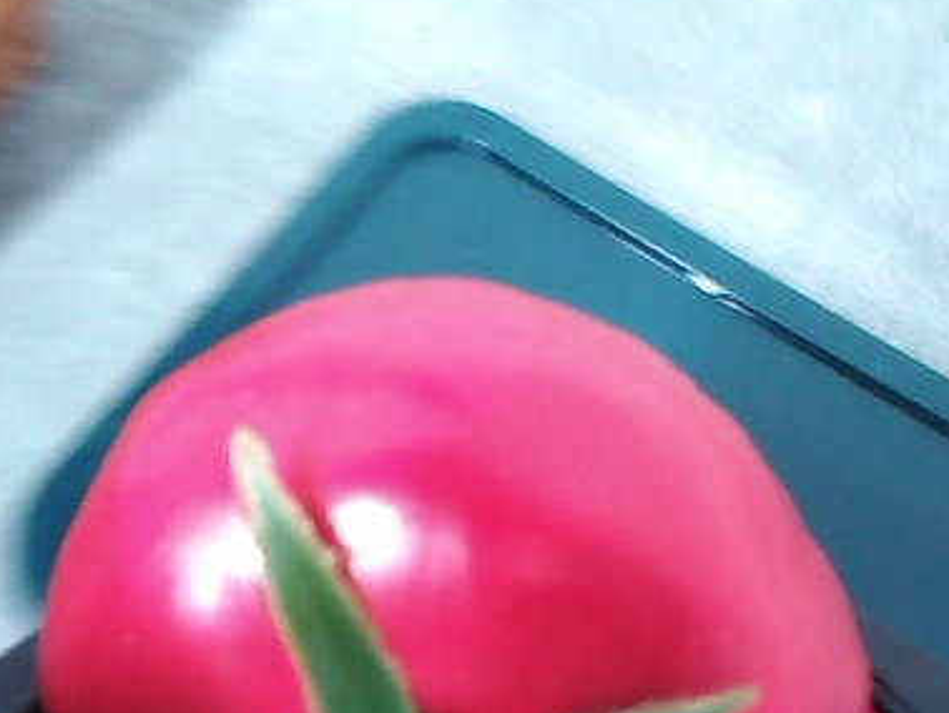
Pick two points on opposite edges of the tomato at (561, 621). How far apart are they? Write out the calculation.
True span ≈ 6.1 cm
Edge pixels: (84, 505), (870, 697)
Span in the image = √((870 - 84)² + (697 - 505)²) = 809 px
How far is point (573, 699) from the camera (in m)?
0.070
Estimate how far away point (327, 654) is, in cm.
7.0
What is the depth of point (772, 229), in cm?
28.2
